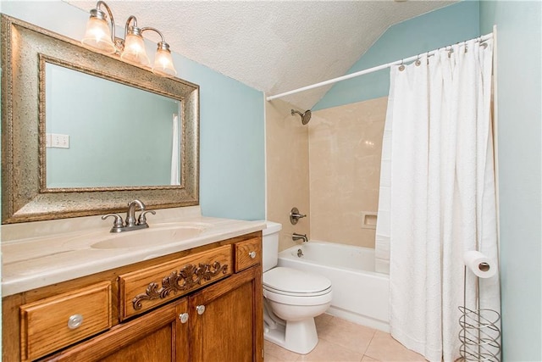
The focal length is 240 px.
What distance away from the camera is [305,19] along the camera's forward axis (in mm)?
1716

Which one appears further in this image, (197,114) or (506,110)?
(197,114)

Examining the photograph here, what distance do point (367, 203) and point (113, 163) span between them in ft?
7.03

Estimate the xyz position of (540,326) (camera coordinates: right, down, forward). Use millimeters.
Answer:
(730, 394, 657)

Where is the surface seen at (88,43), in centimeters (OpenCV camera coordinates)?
(-78, -59, 104)

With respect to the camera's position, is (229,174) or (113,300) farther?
(229,174)

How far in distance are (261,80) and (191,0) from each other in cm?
82

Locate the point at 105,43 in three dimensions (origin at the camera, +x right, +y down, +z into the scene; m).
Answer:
(-0.71, -0.59, 1.04)

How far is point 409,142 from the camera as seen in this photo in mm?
1622

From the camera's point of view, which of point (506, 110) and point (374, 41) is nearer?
point (506, 110)

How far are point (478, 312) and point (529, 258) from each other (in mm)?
830

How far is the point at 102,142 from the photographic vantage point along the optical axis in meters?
1.20

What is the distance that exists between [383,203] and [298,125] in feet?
4.19

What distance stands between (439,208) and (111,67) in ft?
6.52

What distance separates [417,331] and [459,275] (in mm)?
445

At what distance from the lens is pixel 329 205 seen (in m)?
2.66

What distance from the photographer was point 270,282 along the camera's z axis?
1609 millimetres

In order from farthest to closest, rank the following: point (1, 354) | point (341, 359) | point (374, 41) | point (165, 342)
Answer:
point (374, 41), point (341, 359), point (165, 342), point (1, 354)

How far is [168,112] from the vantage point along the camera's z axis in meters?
1.47

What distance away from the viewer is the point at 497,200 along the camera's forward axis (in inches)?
52.7

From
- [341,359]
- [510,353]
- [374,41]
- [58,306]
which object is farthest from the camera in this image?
[374,41]

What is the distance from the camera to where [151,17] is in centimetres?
126

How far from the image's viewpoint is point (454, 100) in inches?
57.6
